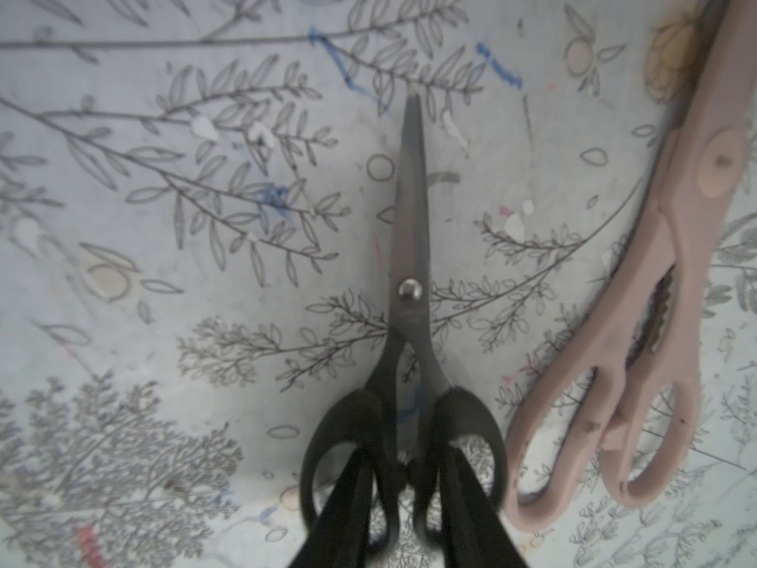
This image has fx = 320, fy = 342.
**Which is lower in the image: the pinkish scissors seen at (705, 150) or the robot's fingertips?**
The robot's fingertips

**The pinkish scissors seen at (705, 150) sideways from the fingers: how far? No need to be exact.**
Right by 8 centimetres

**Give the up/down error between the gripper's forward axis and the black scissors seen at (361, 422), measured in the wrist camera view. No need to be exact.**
Up by 2 centimetres

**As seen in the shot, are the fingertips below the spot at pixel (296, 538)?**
No

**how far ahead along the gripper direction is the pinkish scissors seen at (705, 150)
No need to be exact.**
3 centimetres

